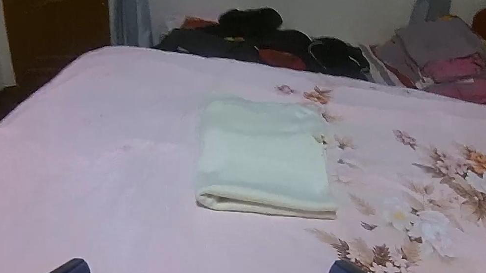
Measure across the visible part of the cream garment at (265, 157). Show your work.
Actual span ~ 17.9 cm
Edge pixels: (200, 152), (326, 162)
Span in pixels = sqrt((326 - 200)**2 + (162 - 152)**2) = 126 px
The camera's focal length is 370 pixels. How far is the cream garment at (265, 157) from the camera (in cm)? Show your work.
Depth = focal length * actual span / span in pixels = 370 * 17.9 / 126 = 52.6 cm
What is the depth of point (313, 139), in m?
0.536
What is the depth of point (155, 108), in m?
0.659
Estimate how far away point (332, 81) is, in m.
0.832
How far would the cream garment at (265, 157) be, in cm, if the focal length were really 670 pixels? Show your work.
Depth = focal length * actual span / span in pixels = 670 * 17.9 / 126 = 95.2 cm
